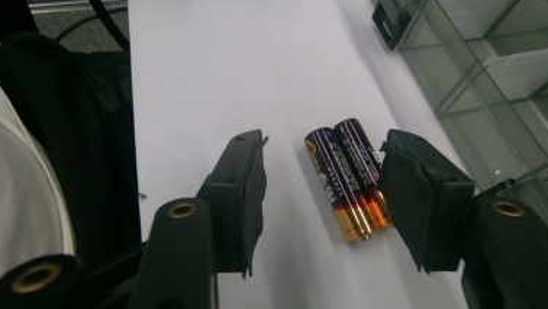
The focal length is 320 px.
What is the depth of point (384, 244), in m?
0.133
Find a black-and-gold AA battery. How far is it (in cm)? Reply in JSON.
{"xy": [341, 186], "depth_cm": 13.0}
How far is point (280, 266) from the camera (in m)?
0.124
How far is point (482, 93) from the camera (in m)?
0.130
